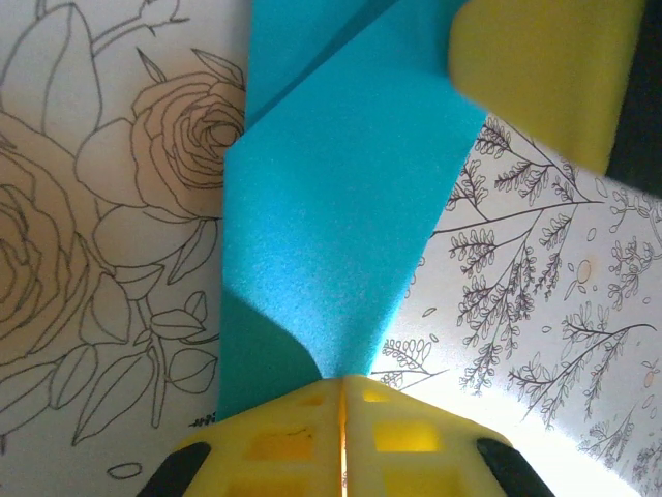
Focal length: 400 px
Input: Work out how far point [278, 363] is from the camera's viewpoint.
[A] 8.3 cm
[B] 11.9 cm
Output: [A]
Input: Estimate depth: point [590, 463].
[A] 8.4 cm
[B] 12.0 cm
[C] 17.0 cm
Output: [C]
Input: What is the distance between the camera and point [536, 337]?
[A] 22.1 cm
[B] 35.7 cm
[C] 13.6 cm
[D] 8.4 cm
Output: [C]
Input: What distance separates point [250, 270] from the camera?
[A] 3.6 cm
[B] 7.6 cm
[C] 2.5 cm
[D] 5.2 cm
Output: [B]
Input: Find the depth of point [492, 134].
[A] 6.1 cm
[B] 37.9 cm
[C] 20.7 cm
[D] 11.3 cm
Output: [D]
